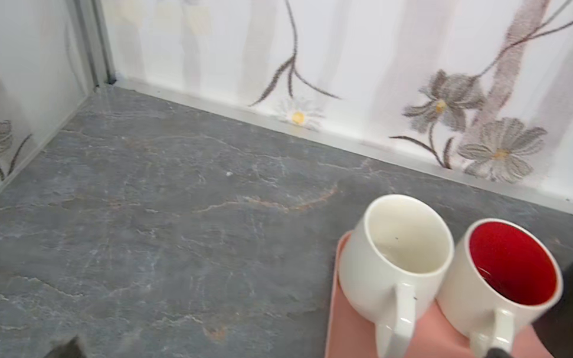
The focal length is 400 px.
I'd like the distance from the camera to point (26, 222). 41.8 centimeters
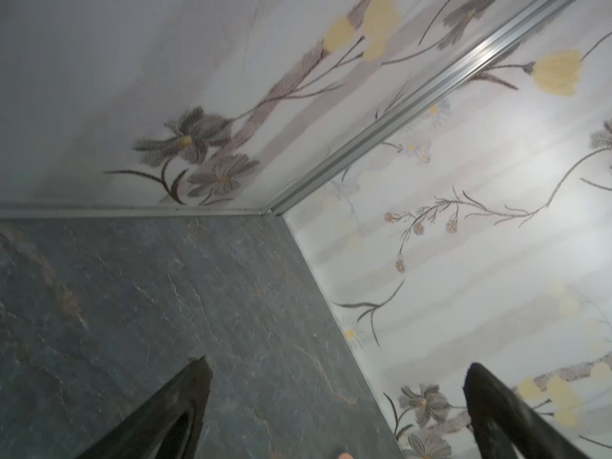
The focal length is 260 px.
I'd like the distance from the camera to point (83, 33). 17.8 centimeters
